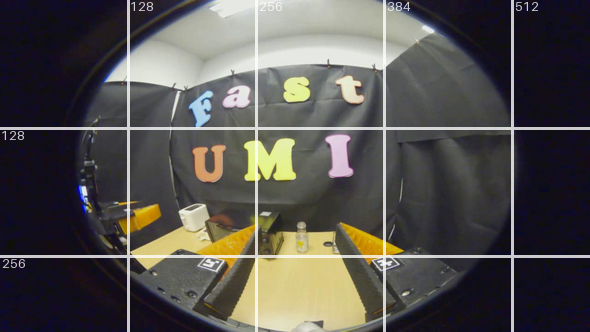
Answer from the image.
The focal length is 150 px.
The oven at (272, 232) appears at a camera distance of 57.3 cm.
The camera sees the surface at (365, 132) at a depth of 84.9 cm.
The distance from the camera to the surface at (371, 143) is 85.1 cm.
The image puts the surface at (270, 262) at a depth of 52.3 cm.
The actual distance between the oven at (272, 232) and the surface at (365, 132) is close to 84.4 cm.
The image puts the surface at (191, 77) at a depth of 99.2 cm.
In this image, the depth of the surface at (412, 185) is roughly 67.2 cm.
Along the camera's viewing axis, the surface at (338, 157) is 86.5 cm out.
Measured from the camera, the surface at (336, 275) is 40.8 cm away.
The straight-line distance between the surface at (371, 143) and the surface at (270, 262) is 94.7 cm.
